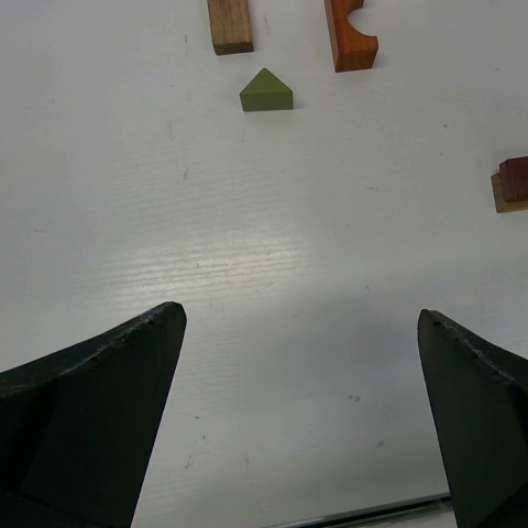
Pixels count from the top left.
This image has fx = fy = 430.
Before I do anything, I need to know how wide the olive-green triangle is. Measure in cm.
Around 3 cm across.
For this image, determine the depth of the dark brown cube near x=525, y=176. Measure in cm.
Roughly 31 cm from the viewpoint.
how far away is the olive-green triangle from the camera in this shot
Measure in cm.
The depth is 31 cm.
